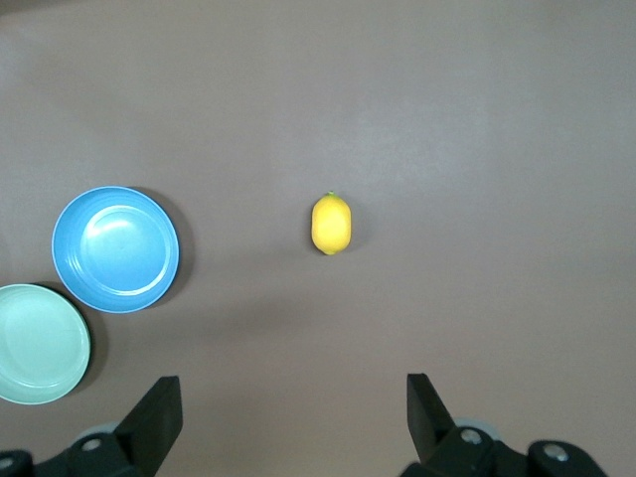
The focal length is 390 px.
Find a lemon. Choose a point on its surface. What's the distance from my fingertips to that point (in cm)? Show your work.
Where the fingertips would meet: at (294, 380), depth: about 16.4 cm
Lemon: at (332, 213), depth: about 54.9 cm
Forward = object depth - fingertip depth = 54.9 - 16.4 = 38.5 cm
Right of the fingertips: about 2.8 cm
Down from the fingertips: about -9.8 cm
Distance = sqrt(forward^2 + right^2 + down^2) = sqrt(38.5^2 + 2.8^2 + (-9.8)^2) = 39.8 cm
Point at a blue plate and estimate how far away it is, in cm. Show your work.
Pixel: (115, 243)
Edge pixels: (69, 203), (161, 295)
Size in pixels = sqrt((161 - 69)^2 + (295 - 203)^2) = 130 px
Actual size: about 19.8 cm
Depth = focal length * actual size / size in pixels = 390 * 19.8 / 130 = 59.4 cm
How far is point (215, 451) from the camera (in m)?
0.65
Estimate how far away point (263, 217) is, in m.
0.60
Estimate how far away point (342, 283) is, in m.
0.61
